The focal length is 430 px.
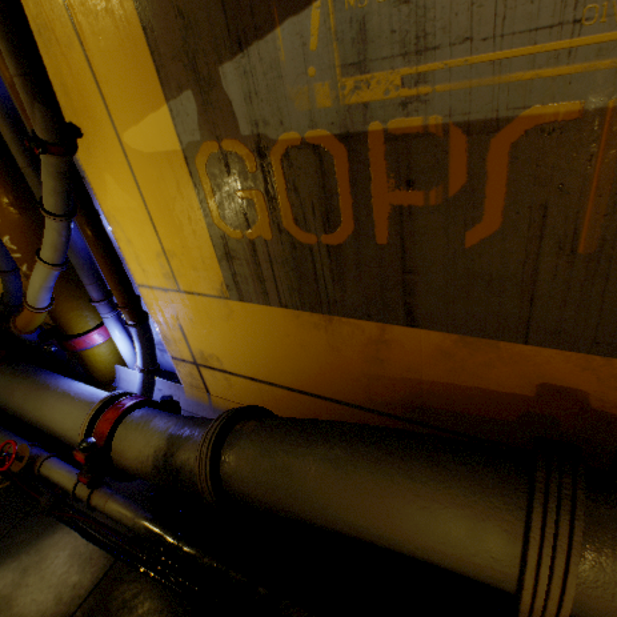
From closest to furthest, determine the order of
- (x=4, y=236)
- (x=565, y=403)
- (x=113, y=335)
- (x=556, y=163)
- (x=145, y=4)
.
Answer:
(x=556, y=163) < (x=145, y=4) < (x=565, y=403) < (x=4, y=236) < (x=113, y=335)

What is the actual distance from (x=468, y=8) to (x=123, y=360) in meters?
5.85

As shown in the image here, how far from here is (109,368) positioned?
19.9 feet

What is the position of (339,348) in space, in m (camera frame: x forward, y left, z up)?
(3.70, -0.24, -0.35)

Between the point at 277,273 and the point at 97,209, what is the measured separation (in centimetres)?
275

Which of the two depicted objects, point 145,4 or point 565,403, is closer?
point 145,4

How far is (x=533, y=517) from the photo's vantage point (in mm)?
2127

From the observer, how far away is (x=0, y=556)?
167 inches

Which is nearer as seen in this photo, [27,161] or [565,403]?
[565,403]

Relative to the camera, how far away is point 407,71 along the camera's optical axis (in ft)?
7.48

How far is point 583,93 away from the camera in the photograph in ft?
6.72

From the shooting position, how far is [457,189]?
99.0 inches

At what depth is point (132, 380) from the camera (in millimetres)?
5982

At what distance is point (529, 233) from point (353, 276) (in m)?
1.14

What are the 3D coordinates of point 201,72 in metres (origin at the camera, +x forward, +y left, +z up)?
(2.78, 0.71, 1.54)

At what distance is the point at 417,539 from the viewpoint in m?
2.45

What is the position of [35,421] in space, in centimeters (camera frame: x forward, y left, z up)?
(519, 356, -148)

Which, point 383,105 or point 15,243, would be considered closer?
point 383,105

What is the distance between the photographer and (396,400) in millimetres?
3743

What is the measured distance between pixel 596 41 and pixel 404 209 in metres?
1.11

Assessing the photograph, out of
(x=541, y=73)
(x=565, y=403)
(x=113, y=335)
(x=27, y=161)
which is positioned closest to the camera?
(x=541, y=73)

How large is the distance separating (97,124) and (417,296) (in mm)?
2937

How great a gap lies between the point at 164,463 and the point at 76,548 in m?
1.52
